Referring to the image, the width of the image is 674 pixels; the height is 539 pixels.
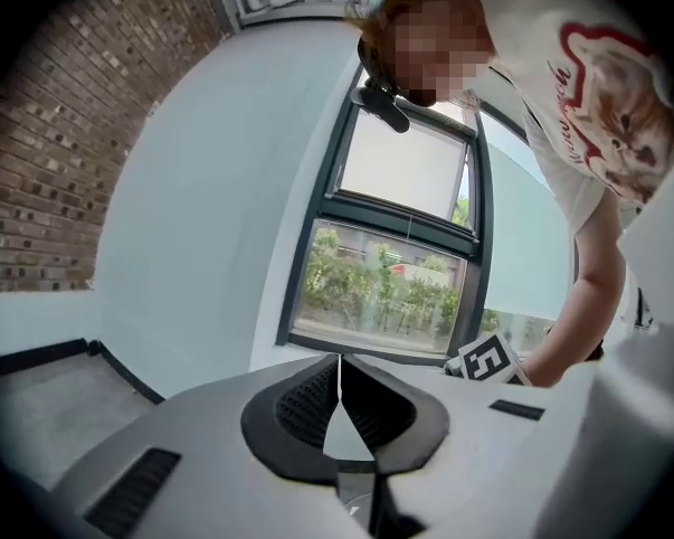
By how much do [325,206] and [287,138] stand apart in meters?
0.326

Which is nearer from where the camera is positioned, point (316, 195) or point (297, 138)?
point (297, 138)

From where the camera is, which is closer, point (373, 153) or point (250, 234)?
point (250, 234)

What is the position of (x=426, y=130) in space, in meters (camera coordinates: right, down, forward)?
(0.591, -0.931, 0.850)

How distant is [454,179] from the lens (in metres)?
0.873

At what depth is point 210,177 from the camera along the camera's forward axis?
43.9cm

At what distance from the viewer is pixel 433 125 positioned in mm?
809

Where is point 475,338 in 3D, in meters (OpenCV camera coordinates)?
(0.707, 0.351, 0.675)

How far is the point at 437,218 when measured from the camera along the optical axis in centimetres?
72.8

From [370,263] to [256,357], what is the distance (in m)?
0.619

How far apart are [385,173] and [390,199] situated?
6.48 inches

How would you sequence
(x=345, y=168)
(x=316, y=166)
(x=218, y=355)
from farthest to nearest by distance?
(x=345, y=168) > (x=316, y=166) > (x=218, y=355)

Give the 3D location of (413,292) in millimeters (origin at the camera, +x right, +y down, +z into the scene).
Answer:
(387, 117, 806)

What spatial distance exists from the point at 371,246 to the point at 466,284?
1.876 ft

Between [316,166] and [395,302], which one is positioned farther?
[395,302]

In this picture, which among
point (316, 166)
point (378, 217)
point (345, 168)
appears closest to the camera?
point (316, 166)

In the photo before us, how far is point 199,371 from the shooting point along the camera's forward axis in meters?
0.400

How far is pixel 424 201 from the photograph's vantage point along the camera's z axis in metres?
0.868

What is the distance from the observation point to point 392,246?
0.806m

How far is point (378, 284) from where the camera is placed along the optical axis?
0.804 metres

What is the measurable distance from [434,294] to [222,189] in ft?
3.341

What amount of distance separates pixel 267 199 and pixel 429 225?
697 mm

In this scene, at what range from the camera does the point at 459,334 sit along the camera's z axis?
0.733 metres
